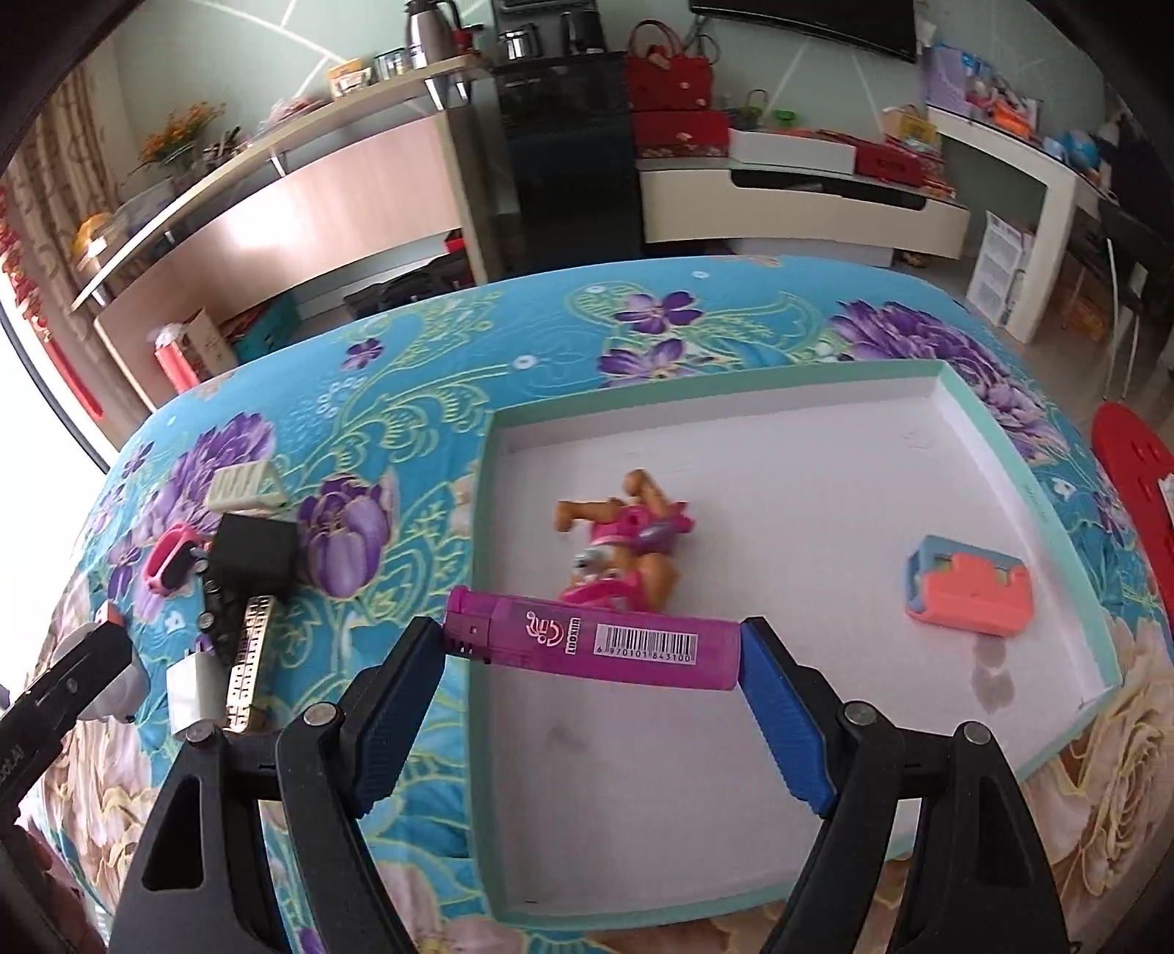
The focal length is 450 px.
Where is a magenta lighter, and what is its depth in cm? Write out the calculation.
Pixel: (503, 630)
Edge pixels: (587, 677), (596, 608)
Size in the image = sqrt((596 - 587)^2 + (677 - 608)^2) = 70 px
True size: about 1.9 cm
Depth = focal length * true size / size in the image = 450 * 1.9 / 70 = 12.2 cm
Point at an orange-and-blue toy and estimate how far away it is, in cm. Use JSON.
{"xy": [955, 584], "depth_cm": 14.2}
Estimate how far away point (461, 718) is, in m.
0.17
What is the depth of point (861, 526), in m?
0.19
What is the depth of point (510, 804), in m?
0.14
